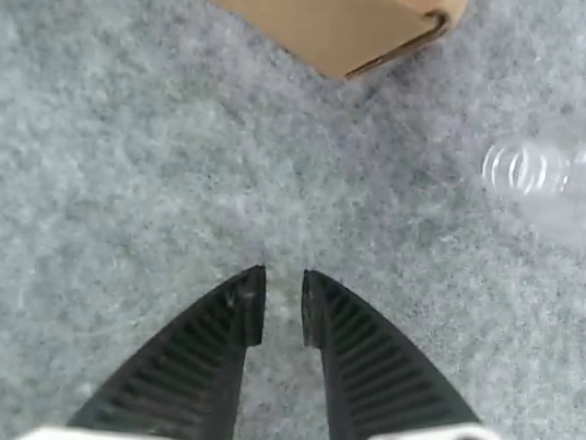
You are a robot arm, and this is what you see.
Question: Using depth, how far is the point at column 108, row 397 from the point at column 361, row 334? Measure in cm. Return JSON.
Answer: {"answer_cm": 5.0}

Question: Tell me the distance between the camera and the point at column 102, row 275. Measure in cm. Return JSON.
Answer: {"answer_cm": 12.5}

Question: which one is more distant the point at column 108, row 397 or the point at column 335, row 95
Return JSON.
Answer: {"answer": "point at column 335, row 95"}

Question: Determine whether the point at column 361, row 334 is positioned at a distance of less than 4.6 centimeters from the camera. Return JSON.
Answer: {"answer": false}

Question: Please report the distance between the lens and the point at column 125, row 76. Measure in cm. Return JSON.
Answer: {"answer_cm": 12.3}

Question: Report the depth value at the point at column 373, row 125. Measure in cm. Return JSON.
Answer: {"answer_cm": 14.2}

